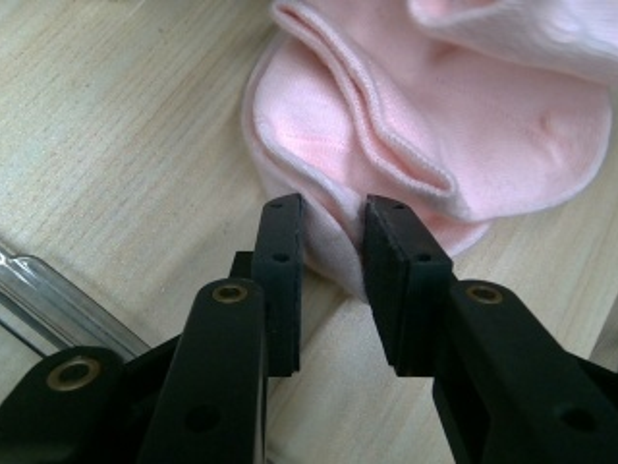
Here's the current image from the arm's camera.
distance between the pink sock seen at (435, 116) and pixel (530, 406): 80 mm
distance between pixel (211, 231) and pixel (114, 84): 48 mm
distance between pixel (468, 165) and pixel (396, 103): 25 mm
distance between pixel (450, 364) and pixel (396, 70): 76 mm
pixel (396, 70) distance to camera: 109 mm
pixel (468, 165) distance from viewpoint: 108 mm
